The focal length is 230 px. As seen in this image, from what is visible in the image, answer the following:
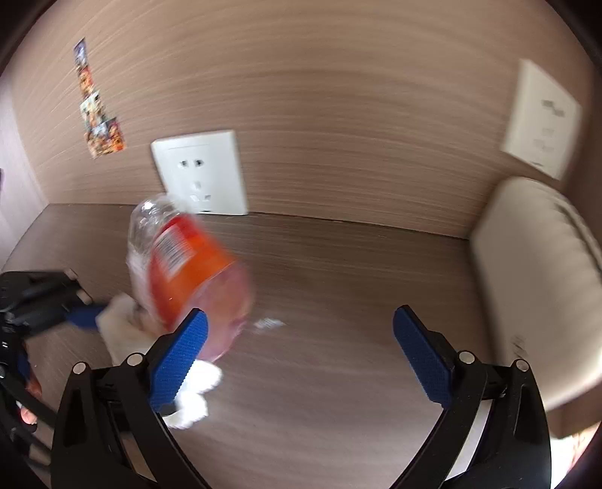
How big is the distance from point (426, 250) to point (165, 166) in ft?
0.827

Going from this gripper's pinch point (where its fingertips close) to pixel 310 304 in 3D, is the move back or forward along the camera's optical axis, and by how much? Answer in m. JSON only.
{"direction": "forward", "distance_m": 0.023}

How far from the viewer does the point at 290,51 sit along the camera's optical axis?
11.0 cm

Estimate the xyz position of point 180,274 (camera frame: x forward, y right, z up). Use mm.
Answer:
(96, -55, -13)

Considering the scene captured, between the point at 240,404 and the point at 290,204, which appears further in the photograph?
the point at 290,204

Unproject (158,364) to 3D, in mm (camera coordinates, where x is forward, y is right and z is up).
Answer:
(63, -51, -42)

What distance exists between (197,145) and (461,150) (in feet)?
0.690

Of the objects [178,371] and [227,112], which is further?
[227,112]

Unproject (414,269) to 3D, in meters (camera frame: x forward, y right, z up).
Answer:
(0.169, 0.092, -0.018)

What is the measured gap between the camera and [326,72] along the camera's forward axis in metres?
0.118

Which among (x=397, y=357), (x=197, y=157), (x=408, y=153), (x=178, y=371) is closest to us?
(x=178, y=371)

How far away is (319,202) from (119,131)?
0.230m

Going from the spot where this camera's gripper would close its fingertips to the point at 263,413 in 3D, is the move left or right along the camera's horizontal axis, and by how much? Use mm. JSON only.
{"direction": "left", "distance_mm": 21}

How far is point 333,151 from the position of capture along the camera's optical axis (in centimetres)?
16.1

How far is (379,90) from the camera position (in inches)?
4.70

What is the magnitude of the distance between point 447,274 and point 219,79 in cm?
23.6

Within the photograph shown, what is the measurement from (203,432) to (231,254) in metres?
0.136

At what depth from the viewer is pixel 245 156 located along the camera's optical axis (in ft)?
0.579

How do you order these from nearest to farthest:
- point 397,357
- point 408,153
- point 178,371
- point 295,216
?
point 178,371 < point 397,357 < point 408,153 < point 295,216

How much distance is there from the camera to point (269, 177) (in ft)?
0.620

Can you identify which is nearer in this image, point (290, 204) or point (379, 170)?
point (379, 170)

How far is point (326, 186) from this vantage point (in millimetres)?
186

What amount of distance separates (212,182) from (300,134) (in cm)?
9.1

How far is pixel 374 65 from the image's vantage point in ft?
0.353

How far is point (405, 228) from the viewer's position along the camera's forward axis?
0.198 m

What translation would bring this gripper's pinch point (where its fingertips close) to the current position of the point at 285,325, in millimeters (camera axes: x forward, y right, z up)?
(13, -10, -13)

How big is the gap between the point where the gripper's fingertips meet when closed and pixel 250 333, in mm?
39
